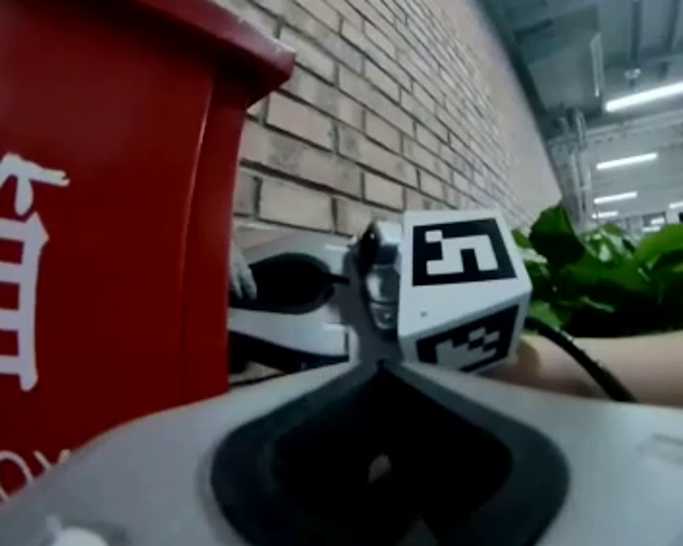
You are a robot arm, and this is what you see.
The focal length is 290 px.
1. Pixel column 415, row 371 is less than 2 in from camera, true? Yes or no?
No
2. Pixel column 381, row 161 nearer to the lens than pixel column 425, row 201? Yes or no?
Yes
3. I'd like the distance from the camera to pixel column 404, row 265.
5.7 in
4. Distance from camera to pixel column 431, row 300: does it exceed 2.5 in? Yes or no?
Yes
